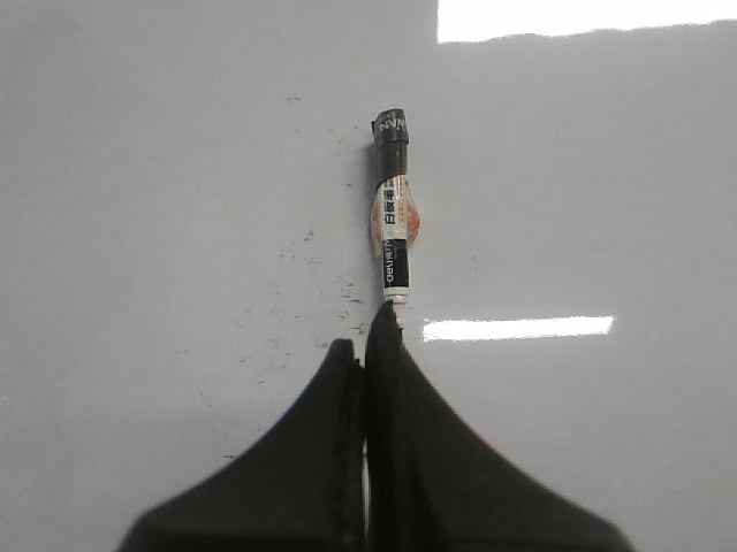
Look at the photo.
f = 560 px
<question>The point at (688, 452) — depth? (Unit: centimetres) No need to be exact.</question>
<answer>32cm</answer>
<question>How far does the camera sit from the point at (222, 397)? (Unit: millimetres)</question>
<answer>328mm</answer>
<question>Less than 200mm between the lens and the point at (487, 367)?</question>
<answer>no</answer>
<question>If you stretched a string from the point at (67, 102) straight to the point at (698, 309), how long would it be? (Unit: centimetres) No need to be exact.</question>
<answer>41cm</answer>
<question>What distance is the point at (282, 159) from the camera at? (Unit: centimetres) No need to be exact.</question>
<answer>36cm</answer>
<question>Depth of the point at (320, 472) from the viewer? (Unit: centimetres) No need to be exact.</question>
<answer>7cm</answer>
